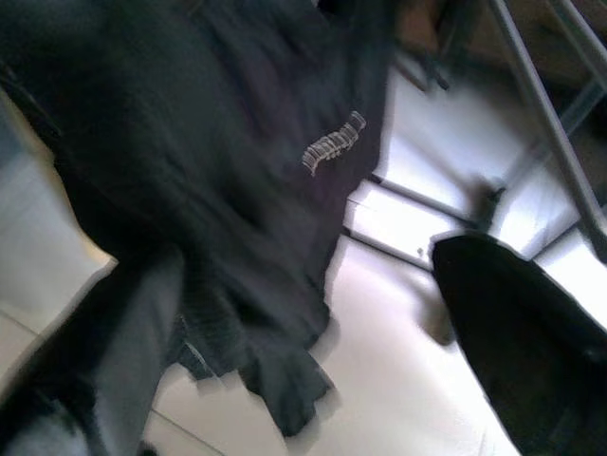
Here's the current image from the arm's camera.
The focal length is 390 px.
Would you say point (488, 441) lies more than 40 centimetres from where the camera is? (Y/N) Y
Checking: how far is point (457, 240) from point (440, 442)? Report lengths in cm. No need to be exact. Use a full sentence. Between point (457, 240) and point (440, 442), the distance is 69 centimetres.
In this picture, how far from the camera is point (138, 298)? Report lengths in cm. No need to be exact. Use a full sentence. The camera sees point (138, 298) at a depth of 8 centimetres.
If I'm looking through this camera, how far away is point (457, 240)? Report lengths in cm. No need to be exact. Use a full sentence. The distance between the lens and point (457, 240) is 9 centimetres.
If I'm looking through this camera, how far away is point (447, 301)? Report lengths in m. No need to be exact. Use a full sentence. Point (447, 301) lies at roughly 0.09 metres from the camera.
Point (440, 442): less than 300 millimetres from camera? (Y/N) N
